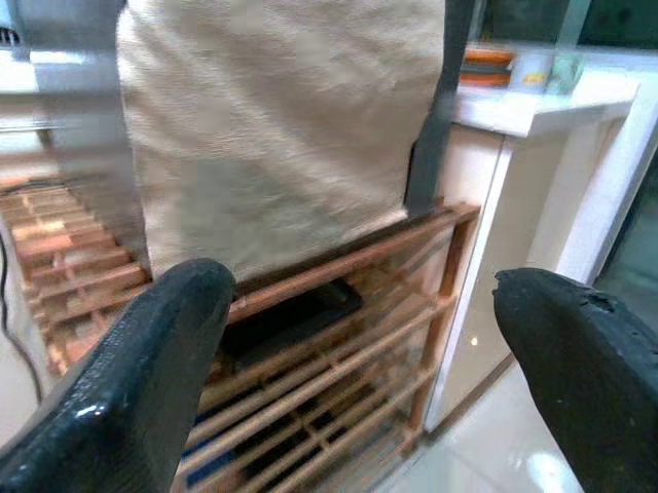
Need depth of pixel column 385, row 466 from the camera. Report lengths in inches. About 34.7 inches.
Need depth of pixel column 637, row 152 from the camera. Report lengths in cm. About 89.8 centimeters.
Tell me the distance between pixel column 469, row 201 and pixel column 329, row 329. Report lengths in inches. About 12.4 inches.
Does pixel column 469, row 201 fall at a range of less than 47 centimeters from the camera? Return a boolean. False
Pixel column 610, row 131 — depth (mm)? About 900 millimeters.
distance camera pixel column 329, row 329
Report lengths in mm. About 650 millimeters.
